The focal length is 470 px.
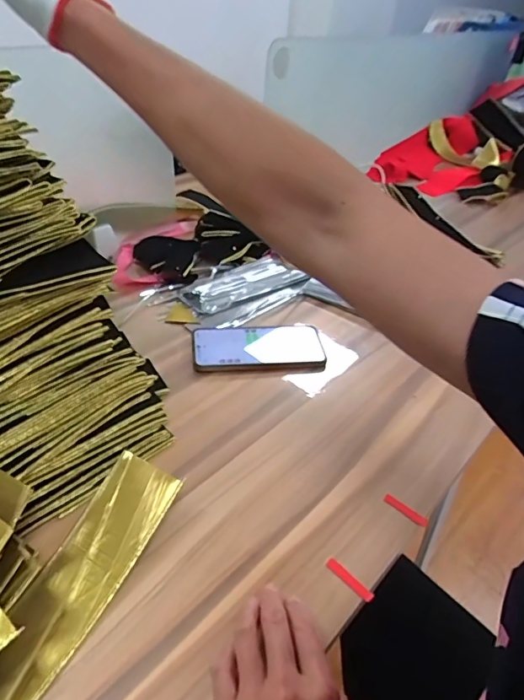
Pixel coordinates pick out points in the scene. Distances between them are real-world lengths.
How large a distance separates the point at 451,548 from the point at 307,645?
1.206m

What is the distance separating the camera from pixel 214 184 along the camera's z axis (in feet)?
1.027

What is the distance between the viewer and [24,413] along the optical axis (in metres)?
0.414

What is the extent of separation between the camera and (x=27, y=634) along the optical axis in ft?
1.116

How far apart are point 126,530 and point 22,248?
24.7cm

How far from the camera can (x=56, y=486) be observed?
0.411 metres

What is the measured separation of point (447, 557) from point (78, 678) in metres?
1.249

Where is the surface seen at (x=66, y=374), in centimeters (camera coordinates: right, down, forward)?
(-18.4, 2.3, 44.7)

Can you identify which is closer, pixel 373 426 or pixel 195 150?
pixel 195 150

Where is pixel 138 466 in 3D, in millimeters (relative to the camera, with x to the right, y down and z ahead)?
(-107, 102, 413)

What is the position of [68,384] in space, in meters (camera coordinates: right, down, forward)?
(-0.181, 0.032, 0.445)

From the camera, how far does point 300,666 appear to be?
0.301 m

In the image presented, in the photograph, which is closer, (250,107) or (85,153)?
(250,107)

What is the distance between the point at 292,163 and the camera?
280mm

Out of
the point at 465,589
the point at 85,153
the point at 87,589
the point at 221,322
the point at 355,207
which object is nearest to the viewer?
the point at 355,207

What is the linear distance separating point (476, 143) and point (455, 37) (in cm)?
30.4

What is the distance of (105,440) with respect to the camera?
17.57 inches

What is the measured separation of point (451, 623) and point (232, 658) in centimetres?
45.5

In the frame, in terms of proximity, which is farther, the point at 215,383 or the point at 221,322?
the point at 221,322

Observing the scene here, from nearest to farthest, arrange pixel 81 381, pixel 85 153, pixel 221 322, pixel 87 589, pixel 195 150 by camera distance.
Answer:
pixel 195 150 → pixel 87 589 → pixel 81 381 → pixel 221 322 → pixel 85 153

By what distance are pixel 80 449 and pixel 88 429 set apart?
0.77 inches

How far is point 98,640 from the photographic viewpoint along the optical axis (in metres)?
0.341

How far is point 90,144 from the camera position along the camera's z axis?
96.2cm
